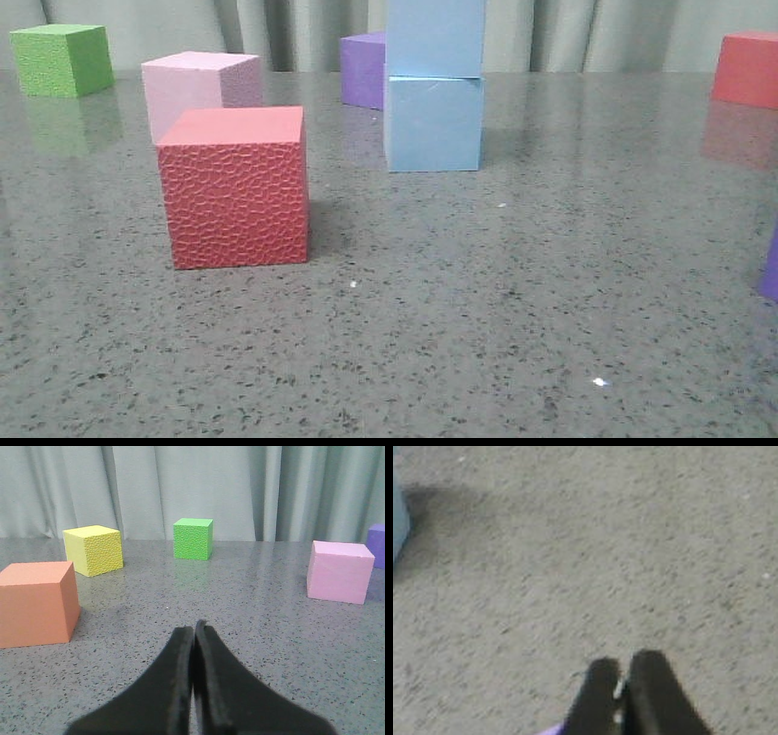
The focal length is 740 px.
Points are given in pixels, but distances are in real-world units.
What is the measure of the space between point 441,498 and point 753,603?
0.22 meters

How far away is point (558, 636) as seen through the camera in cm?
39.9

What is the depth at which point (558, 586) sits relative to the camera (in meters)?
0.43

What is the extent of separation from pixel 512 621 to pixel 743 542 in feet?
0.47

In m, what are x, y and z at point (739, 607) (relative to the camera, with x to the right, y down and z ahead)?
(0.084, 0.009, 0.400)

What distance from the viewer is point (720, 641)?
1.263ft

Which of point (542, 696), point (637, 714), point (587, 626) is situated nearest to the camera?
point (637, 714)

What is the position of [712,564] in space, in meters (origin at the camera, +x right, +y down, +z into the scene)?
(0.074, -0.015, 0.425)

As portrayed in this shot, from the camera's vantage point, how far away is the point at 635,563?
433 millimetres

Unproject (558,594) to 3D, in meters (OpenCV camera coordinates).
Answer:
(-0.015, 0.002, 0.422)

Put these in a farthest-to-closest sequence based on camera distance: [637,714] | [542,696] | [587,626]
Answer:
[587,626]
[542,696]
[637,714]

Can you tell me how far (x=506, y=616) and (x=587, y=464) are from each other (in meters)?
0.15

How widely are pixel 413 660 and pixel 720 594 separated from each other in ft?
0.55

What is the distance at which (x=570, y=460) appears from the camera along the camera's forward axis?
51.6 cm

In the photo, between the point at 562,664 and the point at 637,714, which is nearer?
the point at 637,714

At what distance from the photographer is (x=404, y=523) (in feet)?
1.53

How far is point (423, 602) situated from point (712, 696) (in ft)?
0.57

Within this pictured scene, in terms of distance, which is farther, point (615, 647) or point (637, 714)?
point (615, 647)

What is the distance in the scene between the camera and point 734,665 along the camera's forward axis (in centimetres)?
37.3

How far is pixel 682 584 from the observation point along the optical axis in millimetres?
417

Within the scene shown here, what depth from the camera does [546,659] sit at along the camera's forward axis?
389 millimetres

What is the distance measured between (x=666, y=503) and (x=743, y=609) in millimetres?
103

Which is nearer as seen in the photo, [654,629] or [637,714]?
[637,714]
